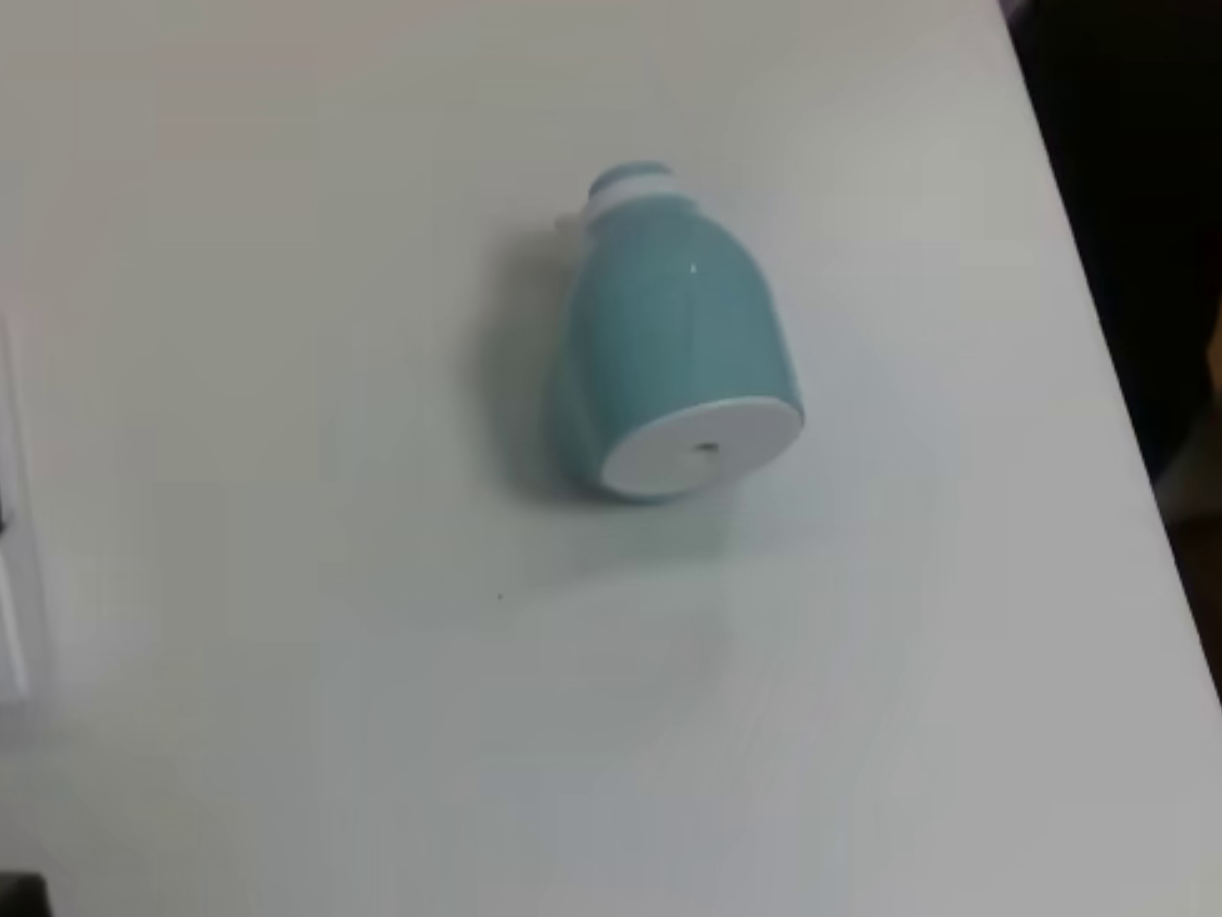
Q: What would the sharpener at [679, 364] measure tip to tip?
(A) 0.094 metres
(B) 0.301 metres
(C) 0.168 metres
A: A
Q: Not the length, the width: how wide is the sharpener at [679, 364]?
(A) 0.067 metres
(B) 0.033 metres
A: A
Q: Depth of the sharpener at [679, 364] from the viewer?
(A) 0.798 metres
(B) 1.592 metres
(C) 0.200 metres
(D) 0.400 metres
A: D
